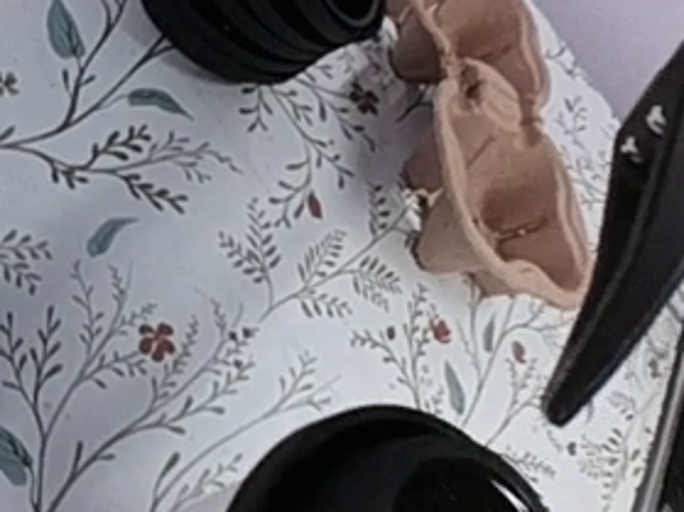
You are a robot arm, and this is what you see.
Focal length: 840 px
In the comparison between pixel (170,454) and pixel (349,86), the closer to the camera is pixel (170,454).
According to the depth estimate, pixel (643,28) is 62.6 cm from the camera.
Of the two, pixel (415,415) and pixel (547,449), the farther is pixel (547,449).
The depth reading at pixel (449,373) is 35.9 cm.
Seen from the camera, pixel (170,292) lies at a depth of 27.8 cm.
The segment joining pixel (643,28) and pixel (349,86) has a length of 35.0 cm.
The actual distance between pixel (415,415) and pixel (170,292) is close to 13.6 cm.
